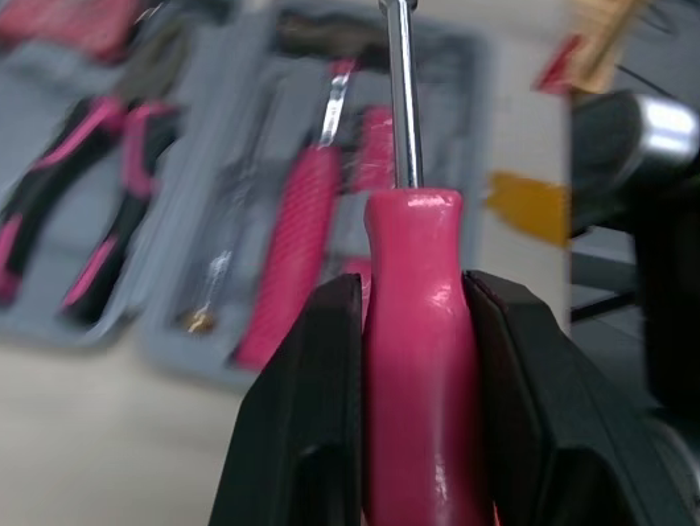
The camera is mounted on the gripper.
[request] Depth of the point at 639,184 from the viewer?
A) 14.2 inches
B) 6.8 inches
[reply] A)
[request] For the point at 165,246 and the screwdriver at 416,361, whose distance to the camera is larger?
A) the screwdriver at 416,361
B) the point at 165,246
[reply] B)
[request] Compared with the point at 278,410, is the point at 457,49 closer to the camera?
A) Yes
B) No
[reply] B)
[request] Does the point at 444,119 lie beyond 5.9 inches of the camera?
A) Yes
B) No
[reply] A)
